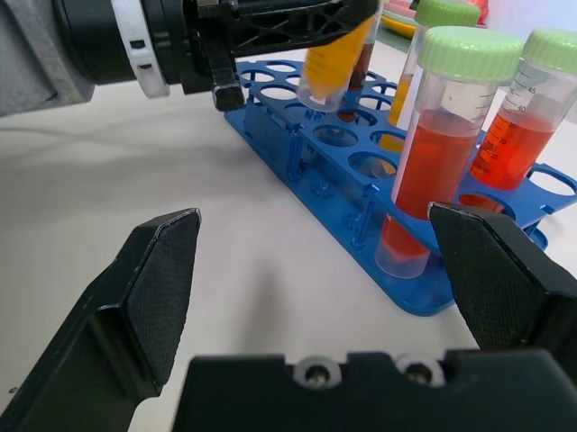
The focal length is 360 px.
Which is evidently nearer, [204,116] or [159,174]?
[159,174]

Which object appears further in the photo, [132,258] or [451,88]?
[451,88]

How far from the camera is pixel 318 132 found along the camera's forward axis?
0.22 metres

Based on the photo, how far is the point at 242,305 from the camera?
0.552 ft

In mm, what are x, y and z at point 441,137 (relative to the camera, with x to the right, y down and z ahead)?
(61, -30, 137)

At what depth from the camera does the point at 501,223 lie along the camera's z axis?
3.02 inches

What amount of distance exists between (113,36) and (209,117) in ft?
0.54

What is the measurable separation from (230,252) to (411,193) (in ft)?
0.32

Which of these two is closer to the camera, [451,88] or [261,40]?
[451,88]

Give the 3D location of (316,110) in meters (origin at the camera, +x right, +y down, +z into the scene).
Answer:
(0.022, -0.071, 0.242)

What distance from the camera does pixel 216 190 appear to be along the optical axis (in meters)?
0.24

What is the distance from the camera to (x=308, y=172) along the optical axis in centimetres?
24.8

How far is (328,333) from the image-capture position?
6.39 inches

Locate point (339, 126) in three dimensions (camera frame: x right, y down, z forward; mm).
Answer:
(35, -57, 228)

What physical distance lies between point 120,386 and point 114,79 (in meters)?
0.15

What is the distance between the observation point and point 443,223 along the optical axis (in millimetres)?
96

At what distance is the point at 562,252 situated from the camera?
22.0 cm

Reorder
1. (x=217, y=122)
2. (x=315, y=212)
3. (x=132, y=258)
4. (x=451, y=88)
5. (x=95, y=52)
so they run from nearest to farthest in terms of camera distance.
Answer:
(x=132, y=258)
(x=451, y=88)
(x=95, y=52)
(x=315, y=212)
(x=217, y=122)

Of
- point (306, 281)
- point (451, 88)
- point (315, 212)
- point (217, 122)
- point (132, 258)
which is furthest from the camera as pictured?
point (217, 122)

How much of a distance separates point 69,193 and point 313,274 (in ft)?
0.51

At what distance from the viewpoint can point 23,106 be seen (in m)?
0.15

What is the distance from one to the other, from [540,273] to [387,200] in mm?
107

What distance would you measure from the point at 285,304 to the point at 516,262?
119mm
